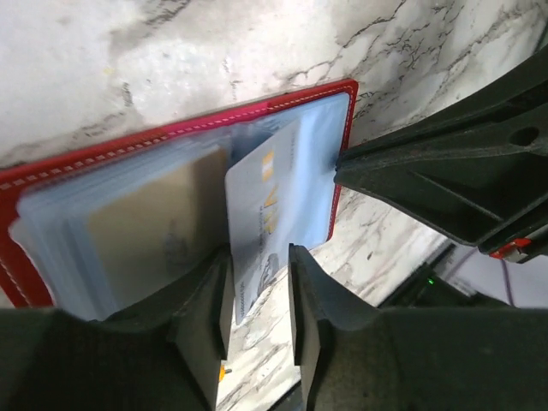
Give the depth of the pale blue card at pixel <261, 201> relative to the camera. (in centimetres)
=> 13.9 centimetres or so.
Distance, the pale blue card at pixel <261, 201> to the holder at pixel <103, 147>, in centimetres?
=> Just about 6.2 centimetres.
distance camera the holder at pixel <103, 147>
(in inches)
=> 3.9 inches, roughly.
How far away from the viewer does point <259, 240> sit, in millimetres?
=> Maybe 150 millimetres.
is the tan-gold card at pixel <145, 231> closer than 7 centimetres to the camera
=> No.
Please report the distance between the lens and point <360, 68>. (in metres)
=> Point <360, 68> sits about 0.166 metres away.
